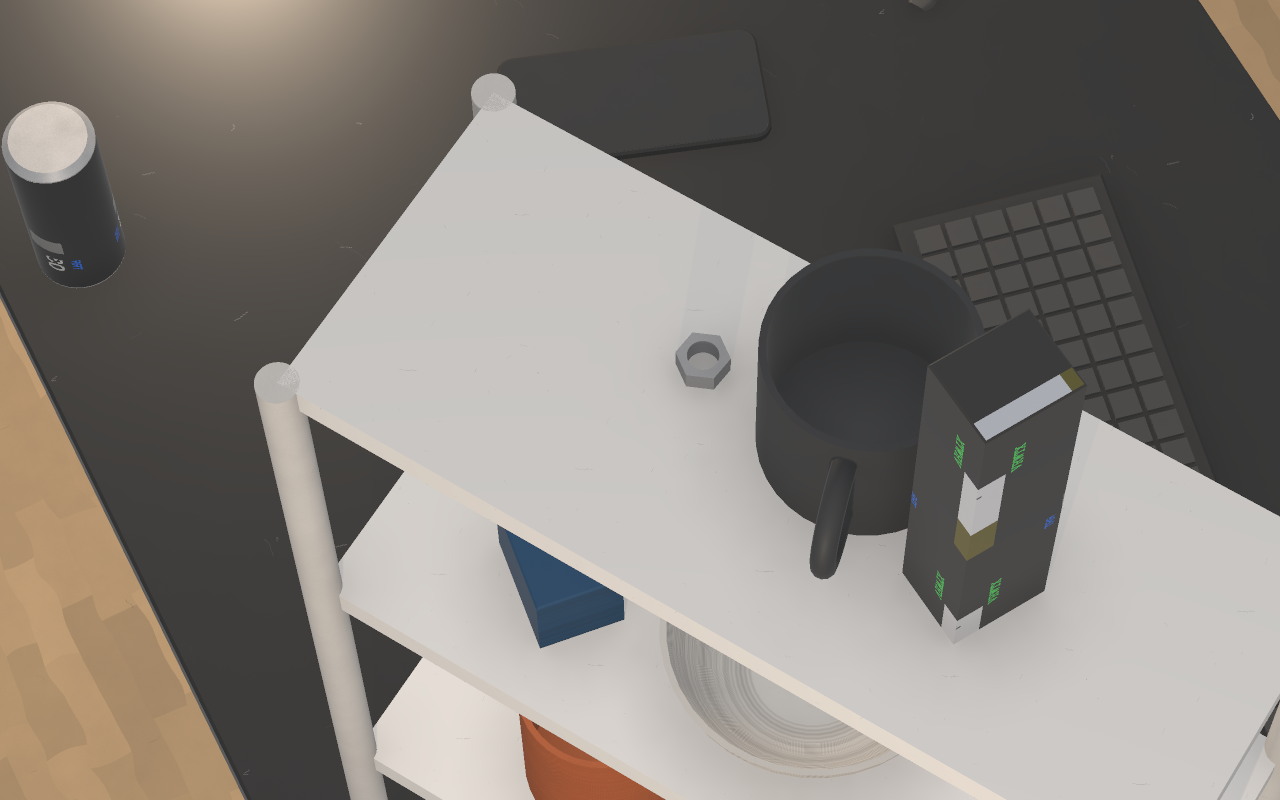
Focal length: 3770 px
Tell me the distance from the viewpoint to point (1223, 479).
a) 1.25 m
b) 0.72 m
c) 2.17 m
d) 0.42 m
c

Which is the closer of the two, the can at (64, 194) or the mug at (852, 388)?
a) the can
b) the mug
b

depth of the box at (991, 474)
a) 13.39 m
b) 6.18 m
c) 2.86 m
d) 1.32 m
d

Does the nut at (703, 346) fall at a range of less than 0.7 m from the camera?
a) No
b) Yes
a

